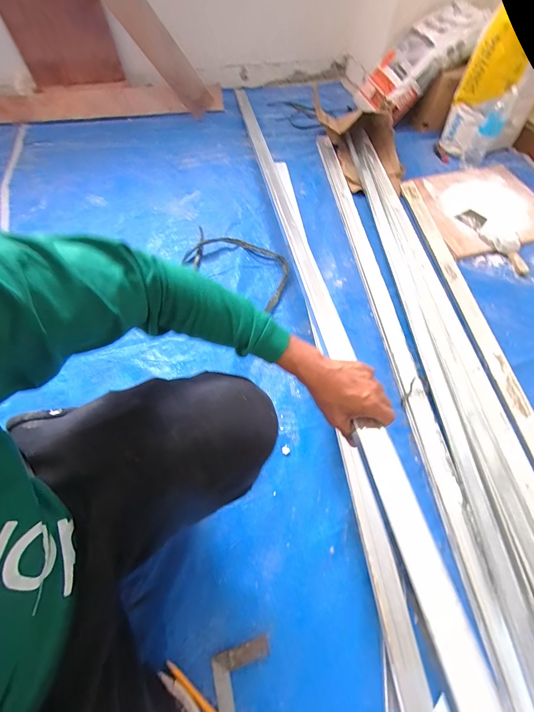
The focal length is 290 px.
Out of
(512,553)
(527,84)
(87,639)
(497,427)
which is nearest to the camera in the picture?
(87,639)

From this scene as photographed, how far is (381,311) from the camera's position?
84.2 centimetres

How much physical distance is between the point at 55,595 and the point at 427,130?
1780mm

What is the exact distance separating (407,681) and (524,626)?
23.5cm

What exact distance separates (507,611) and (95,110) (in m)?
2.261

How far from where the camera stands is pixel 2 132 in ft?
4.479

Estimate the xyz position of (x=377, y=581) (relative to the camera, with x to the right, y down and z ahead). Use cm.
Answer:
(20.5, 42.0, 53.1)

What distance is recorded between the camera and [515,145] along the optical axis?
121.7 cm

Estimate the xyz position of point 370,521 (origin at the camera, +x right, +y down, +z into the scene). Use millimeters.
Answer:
(207, 329, 567)

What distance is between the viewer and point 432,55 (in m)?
1.051

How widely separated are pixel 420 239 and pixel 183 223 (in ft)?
2.637

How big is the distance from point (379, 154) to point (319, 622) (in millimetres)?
1452

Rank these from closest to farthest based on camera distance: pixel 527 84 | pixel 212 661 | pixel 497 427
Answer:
pixel 212 661 < pixel 497 427 < pixel 527 84

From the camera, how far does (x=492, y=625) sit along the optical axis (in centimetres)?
51.7

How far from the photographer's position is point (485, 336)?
2.550 ft

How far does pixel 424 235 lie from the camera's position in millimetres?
942

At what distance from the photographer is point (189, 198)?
3.350 ft

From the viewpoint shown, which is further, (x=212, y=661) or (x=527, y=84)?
(x=527, y=84)

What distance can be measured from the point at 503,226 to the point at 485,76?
0.530 m

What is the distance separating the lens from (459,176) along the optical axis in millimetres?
1112

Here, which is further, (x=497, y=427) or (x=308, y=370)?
(x=497, y=427)

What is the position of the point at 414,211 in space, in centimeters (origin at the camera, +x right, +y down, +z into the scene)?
(51.8, -50.8, 100.6)

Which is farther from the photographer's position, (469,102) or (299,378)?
(469,102)
